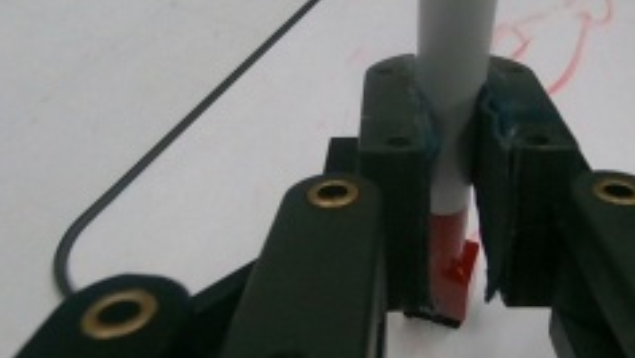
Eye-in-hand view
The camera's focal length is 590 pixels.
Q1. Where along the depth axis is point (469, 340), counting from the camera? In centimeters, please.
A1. I'd estimate 13.4 cm.

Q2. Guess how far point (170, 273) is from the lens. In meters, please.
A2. Its depth is about 0.157 m.

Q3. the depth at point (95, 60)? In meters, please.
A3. Maybe 0.219 m.

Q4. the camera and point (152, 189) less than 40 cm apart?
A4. Yes

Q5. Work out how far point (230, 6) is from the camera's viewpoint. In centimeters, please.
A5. Looks like 23.1 cm.

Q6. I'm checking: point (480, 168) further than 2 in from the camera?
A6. Yes

